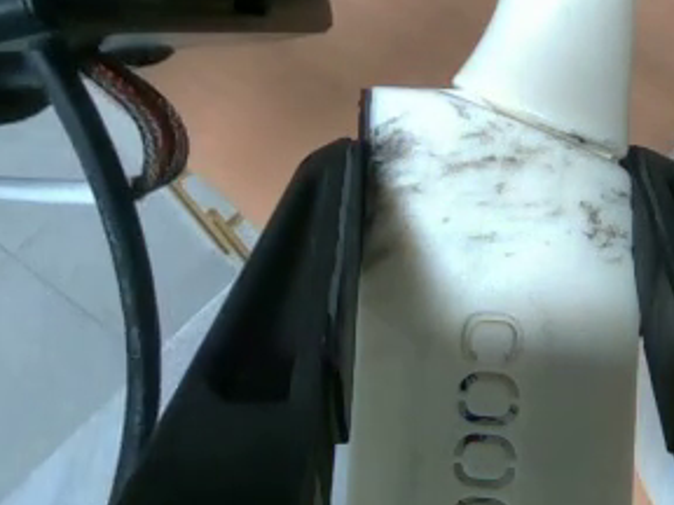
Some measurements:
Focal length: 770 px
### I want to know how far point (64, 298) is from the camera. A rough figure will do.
around 126 centimeters

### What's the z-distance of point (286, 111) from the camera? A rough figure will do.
around 59 centimeters

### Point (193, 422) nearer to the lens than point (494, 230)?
yes

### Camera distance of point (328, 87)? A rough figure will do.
around 59 centimeters

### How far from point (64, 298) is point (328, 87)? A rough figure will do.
around 81 centimeters

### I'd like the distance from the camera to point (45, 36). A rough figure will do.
around 14 centimeters

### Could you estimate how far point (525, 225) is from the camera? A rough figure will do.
around 13 centimeters

